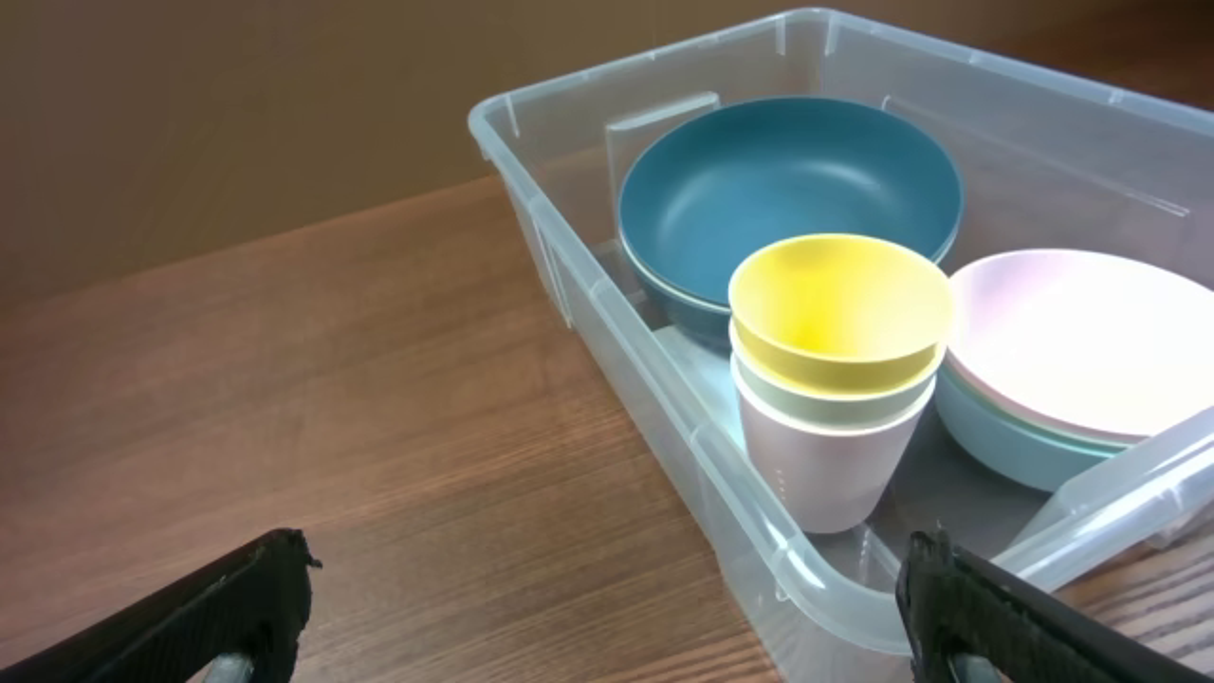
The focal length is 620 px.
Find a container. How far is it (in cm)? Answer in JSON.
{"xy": [1082, 154], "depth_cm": 30.0}
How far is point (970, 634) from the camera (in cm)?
7.8
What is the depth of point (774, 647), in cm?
24.5
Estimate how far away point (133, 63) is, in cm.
49.2
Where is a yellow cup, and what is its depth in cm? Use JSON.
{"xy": [841, 300], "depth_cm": 24.4}
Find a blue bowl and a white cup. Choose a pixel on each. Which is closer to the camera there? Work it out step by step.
Blue bowl: at (786, 167), depth ≈ 42.9 cm
White cup: at (824, 465), depth ≈ 22.9 cm
Comparison: 22.9 < 42.9
Closer to the camera: white cup
